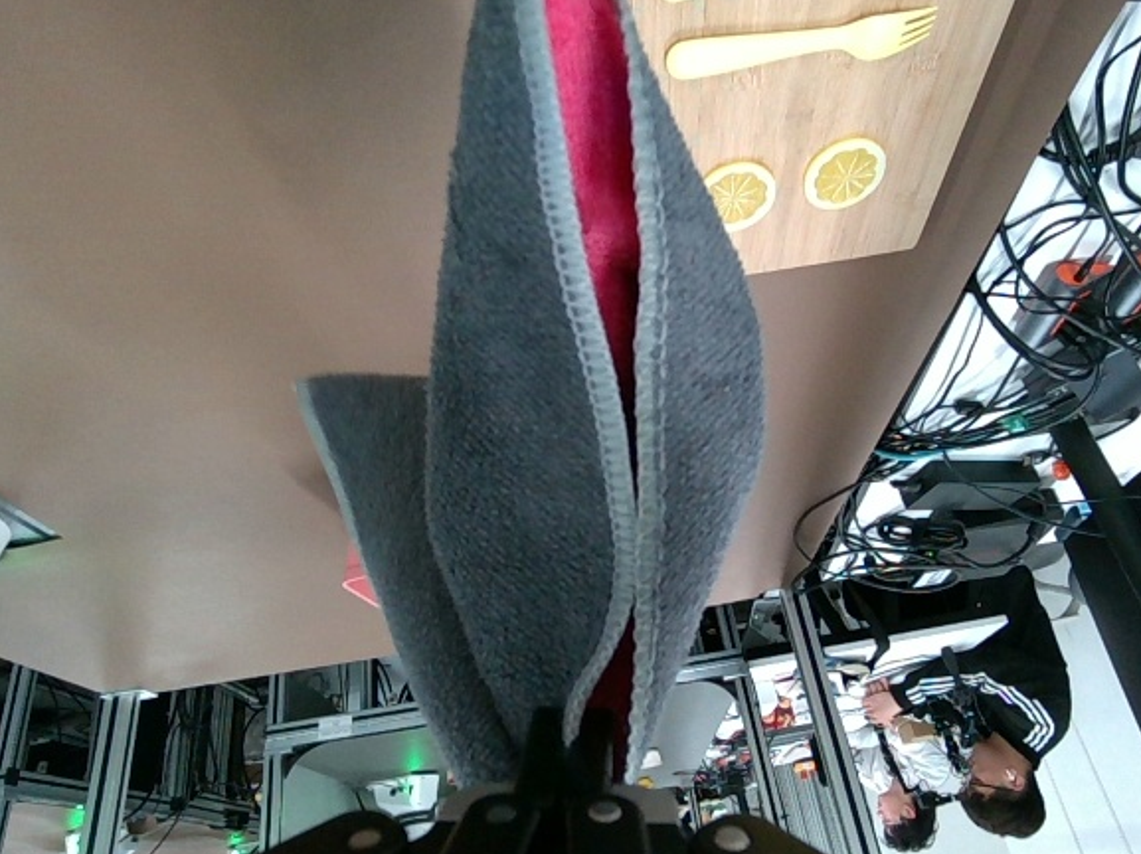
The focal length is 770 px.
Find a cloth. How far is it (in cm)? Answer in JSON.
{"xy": [588, 469], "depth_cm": 15.1}
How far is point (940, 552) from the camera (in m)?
1.143
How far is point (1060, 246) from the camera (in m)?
0.659
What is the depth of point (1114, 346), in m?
0.730
